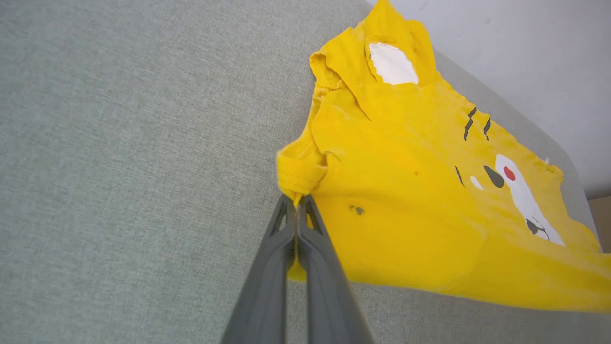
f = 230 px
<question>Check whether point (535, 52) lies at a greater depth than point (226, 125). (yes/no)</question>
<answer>Yes.</answer>
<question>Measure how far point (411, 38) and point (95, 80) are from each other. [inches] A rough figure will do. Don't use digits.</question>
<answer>Thirteen inches.</answer>
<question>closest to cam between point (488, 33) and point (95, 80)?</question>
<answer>Point (95, 80).</answer>
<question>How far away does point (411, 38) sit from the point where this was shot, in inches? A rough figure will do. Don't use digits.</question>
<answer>Twelve inches.</answer>
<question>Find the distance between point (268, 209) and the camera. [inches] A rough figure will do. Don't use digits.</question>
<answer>Seven inches.</answer>
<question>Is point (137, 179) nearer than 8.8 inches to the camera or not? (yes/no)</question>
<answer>Yes.</answer>
